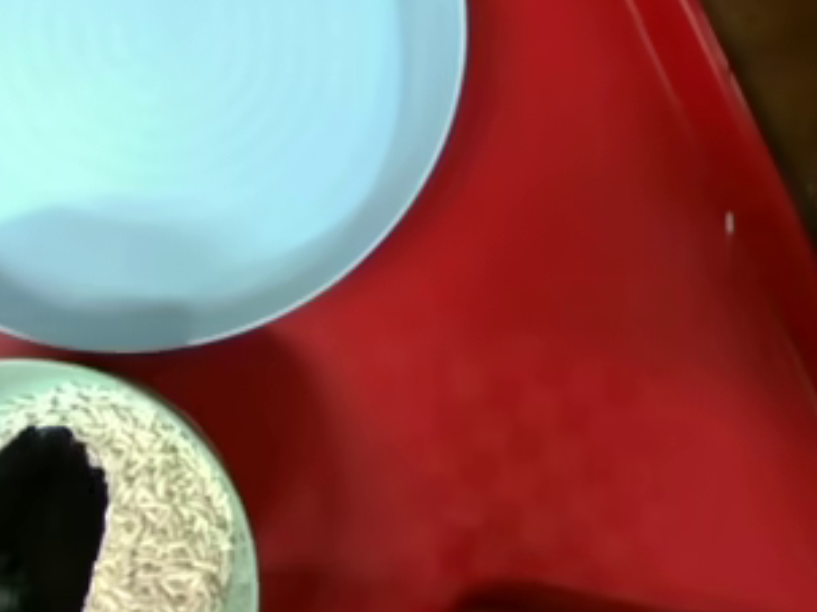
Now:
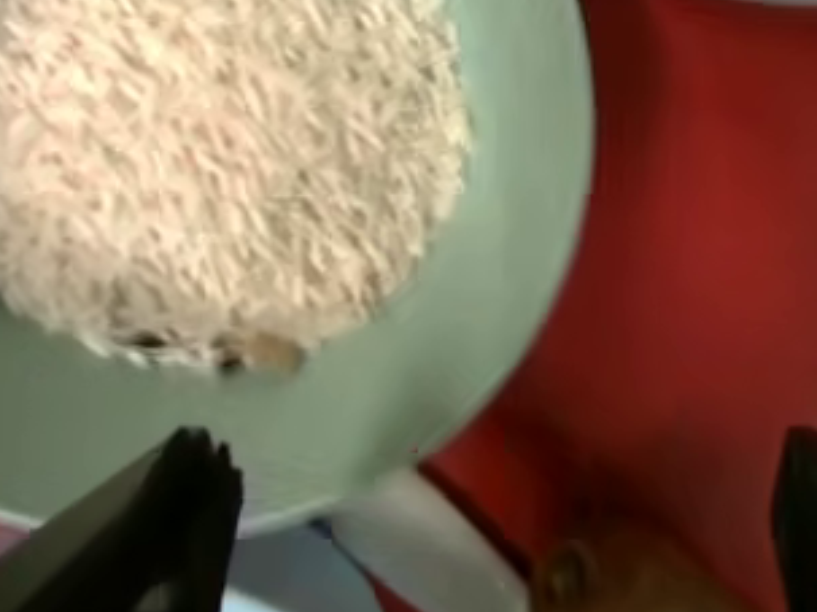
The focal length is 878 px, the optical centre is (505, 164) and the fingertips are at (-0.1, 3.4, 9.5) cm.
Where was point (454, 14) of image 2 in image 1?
[162, 413]
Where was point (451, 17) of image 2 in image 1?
[162, 415]
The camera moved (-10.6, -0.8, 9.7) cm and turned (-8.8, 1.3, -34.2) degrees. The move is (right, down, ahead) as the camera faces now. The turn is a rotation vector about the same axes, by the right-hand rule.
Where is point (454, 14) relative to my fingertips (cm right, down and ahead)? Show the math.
Match in image 1: (162, 413)
Lens distortion: small
With the camera's turn undone = (162, 413) rotated by (8.8, -1.3, 34.2) degrees = (102, 44)
Shift in x = 102 - 454 = -352 px
Pixels from centre = 102 - 505 = -403 px
Depth = (focal length × move right - pixels from centre × move ahead) / shift = (878 × (-10.6) - (-403) × 9.7) / (-352) = (-9306.8 - (-3909.1)) / (-352) = -5397.7 / (-352) = 15.3 cm
Right of the camera = (x - centre x) × depth / focal length = (454 - 505) × 15.3 / 878 = -0.9 cm
Down from the camera = (y - centre y) × depth / focal length = (14 - 164) × 15.3 / 878 = -2.6 cm
Offset = (right, down, depth) - fingertips = (-0.9, -2.6, 15.3) - (-0.1, 3.4, 9.5) = (-0.8, -6.0, 5.8) cm
Between the fingers? no
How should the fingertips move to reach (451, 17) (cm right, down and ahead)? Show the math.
Match in image 1: (162, 415)
Lens distortion: small
With the camera's turn undone = (162, 415) rotated by (8.8, -1.3, 34.2) degrees = (101, 45)
Shift in x = 101 - 451 = -350 px
Pixels from centre = 101 - 505 = -404 px
Depth = (focal length × move right - pixels from centre × move ahead) / shift = (878 × (-10.6) - (-404) × 9.7) / (-350) = (-9306.8 - (-3918.8)) / (-350) = -5388 / (-350) = 15.4 cm
Right of the camera = (x - centre x) × depth / focal length = (451 - 505) × 15.4 / 878 = -0.9 cm
Down from the camera = (y - centre y) × depth / focal length = (17 - 164) × 15.4 / 878 = -2.6 cm
Offset = (right, down, depth) - fingertips = (-0.9, -2.6, 15.4) - (-0.1, 3.4, 9.5) = (-0.8, -6.0, 5.9) cm
Between the fingers? no
